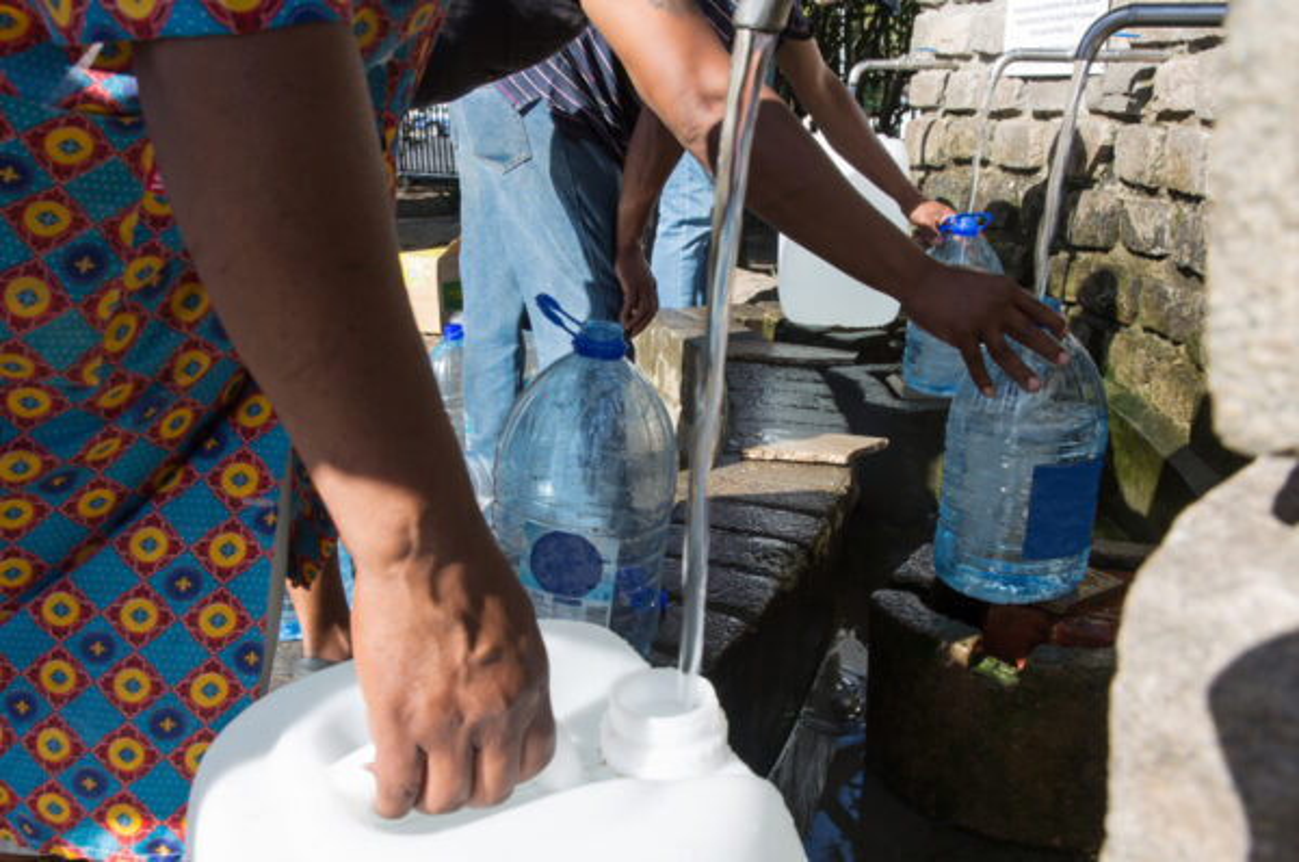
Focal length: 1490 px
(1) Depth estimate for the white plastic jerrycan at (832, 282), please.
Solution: ~2.73 metres
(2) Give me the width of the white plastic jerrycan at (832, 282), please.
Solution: ~0.24 metres
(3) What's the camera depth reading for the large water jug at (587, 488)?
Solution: ~1.36 metres
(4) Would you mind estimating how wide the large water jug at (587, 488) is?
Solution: ~0.16 metres
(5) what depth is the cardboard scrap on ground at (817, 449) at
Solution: ~1.67 metres
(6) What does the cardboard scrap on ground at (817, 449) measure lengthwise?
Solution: ~0.16 metres
